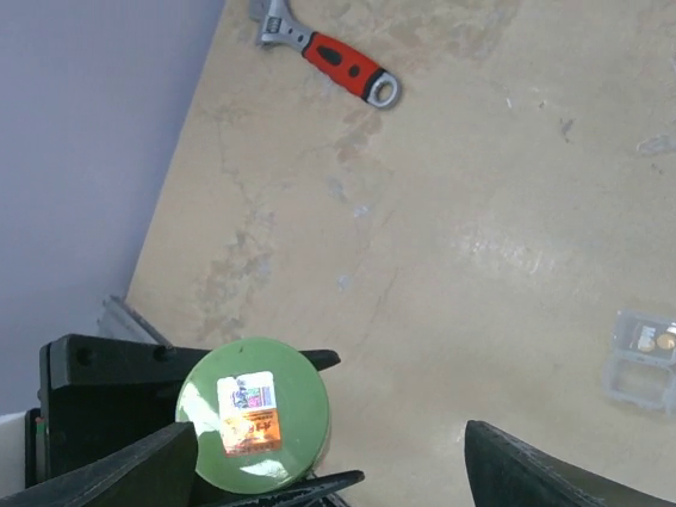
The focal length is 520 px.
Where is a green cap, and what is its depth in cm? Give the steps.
Pixel: (253, 400)
Endpoints: (227, 345), (283, 486)
Apparent size = sqrt((283 - 227)^2 + (486 - 345)^2) = 152 px
True size: about 4.9 cm
Depth = focal length * true size / apparent size = 520 * 4.9 / 152 = 16.8 cm
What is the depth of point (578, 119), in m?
0.384
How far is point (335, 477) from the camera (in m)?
0.227
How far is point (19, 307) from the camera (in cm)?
66.1
